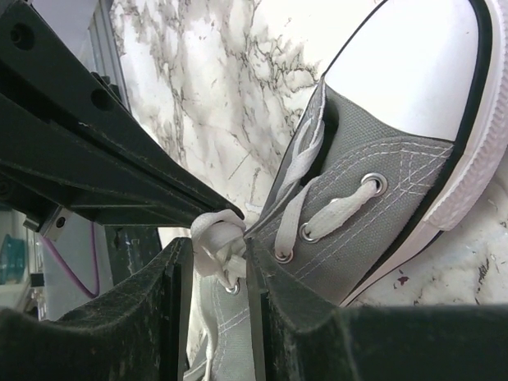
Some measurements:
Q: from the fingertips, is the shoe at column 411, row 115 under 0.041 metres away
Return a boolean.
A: false
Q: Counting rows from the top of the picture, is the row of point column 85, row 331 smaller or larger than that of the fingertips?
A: larger
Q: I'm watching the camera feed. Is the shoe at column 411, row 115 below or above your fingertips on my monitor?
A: above
